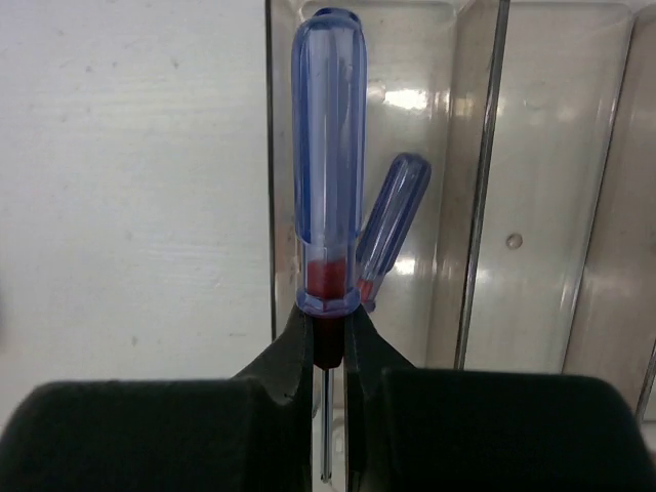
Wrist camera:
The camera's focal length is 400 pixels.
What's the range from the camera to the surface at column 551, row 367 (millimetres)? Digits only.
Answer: 230
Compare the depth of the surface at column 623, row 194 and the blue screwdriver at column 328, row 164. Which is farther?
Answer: surface at column 623, row 194
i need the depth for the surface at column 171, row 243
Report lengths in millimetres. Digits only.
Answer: 219
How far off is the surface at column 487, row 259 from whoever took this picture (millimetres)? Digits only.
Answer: 213
